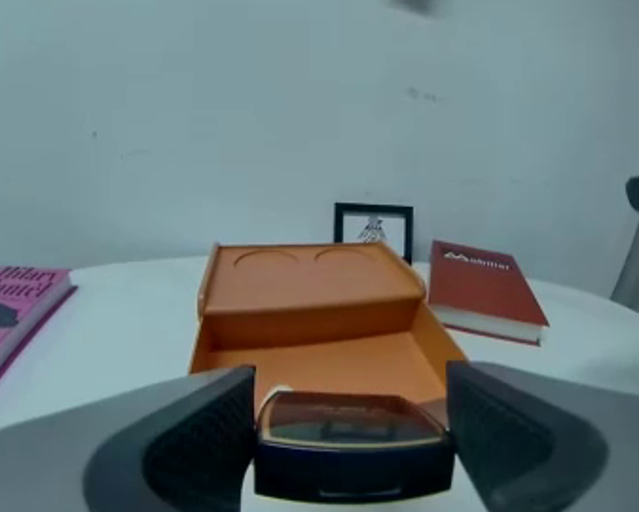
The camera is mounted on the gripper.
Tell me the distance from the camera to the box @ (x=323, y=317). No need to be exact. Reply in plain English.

Close to 303 millimeters.

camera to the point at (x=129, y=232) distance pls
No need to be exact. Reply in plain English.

497 millimeters, roughly.

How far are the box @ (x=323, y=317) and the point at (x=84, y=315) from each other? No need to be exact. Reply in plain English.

I'd say 323 millimeters.

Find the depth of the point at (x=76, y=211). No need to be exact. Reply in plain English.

Estimated at 469 millimeters.

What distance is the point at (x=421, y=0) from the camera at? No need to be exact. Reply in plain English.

375 millimeters or so.

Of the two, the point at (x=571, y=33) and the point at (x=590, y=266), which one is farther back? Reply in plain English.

I think the point at (x=590, y=266).

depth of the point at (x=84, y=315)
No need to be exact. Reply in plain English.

It's roughly 333 millimeters from the lens.

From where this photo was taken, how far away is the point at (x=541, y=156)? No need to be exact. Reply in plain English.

Its depth is about 520 millimeters.

